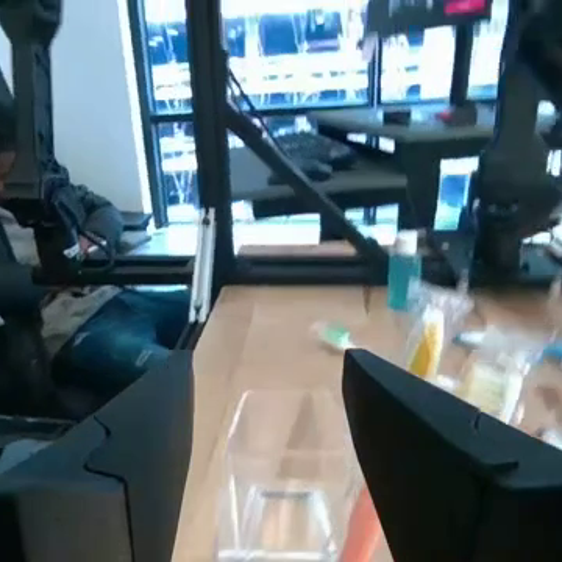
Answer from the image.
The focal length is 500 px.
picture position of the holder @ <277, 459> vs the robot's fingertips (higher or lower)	Lower
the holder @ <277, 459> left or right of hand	Right
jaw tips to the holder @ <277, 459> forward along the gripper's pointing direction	20.9 centimetres
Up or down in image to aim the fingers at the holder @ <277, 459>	Down
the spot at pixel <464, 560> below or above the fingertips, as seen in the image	Below
